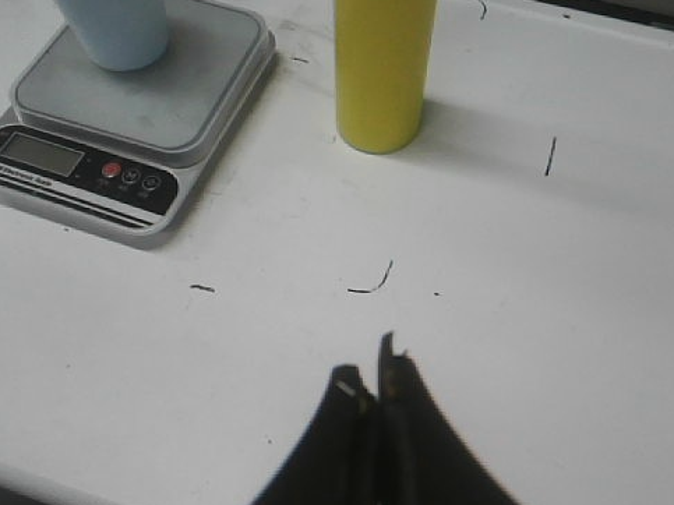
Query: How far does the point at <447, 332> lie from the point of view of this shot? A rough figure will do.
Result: 42 centimetres
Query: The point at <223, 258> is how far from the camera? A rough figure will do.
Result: 45 centimetres
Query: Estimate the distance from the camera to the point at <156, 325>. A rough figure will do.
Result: 43 centimetres
